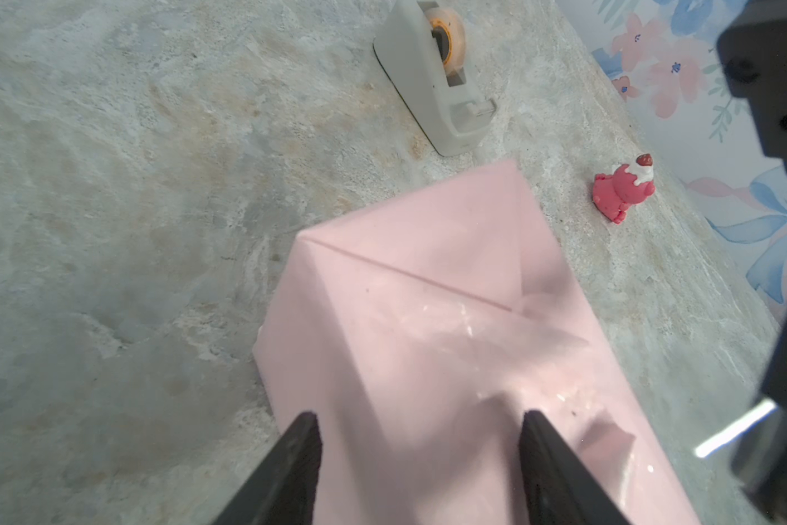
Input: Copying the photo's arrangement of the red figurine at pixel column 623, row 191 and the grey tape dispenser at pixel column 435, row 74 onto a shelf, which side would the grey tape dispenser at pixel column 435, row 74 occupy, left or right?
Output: left
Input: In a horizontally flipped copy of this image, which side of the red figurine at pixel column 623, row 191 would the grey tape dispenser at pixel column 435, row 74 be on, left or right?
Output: right
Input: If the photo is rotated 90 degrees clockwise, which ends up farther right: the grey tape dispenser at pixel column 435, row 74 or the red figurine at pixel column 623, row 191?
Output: the grey tape dispenser
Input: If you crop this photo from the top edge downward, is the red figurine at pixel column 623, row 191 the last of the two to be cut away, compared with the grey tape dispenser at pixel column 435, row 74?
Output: yes
